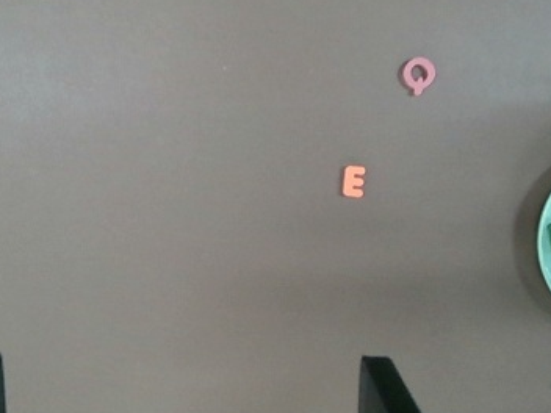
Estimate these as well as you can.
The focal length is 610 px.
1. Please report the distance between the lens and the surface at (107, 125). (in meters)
0.616m
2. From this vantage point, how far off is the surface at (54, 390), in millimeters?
643mm
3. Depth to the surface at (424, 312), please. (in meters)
0.676m
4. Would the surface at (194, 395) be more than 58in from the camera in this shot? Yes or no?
no
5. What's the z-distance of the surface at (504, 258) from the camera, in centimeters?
67.8cm
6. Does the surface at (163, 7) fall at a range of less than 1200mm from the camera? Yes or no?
yes
